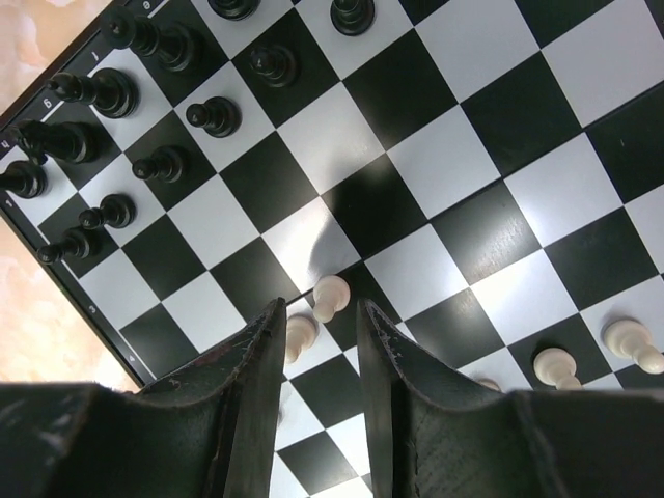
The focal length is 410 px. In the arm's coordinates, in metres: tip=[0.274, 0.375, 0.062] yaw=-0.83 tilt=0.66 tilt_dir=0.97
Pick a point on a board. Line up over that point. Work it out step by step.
Board: at (458, 158)
Where the gripper would land: (327, 297)
Gap right in the picture ≈ 0.047 m
Gap up in the picture ≈ 0.053 m
Picture right, in the arm's axes = (cos(yaw), sin(yaw)) = (cos(-0.83), sin(-0.83)) = (0.675, -0.738)
Picture up, in the arm's axes = (-sin(yaw), cos(yaw)) = (0.738, 0.675)
Move = gap right * picture right + gap up * picture up = 0.047 * (0.675, -0.738) + 0.053 * (0.738, 0.675) = (0.071, 0.001) m
New position = tip + move = (0.274, 0.375) + (0.071, 0.001) = (0.345, 0.376) m
Distance to move = sqrt(0.071^2 + 0.001^2) = 0.071 m
Lined up already (within 0.02 m)? 0.071 >= 0.02, so no
